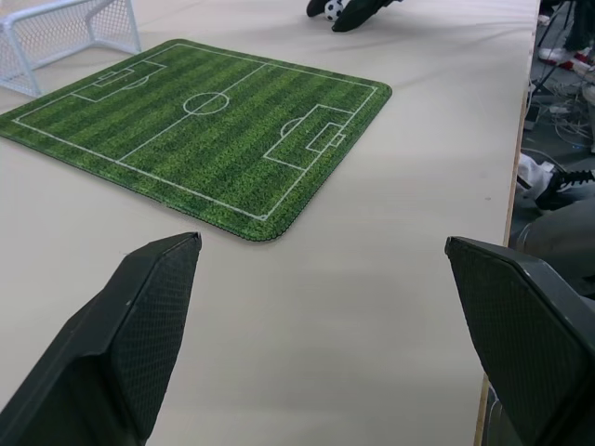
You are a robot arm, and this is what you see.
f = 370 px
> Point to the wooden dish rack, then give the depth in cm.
not in this picture
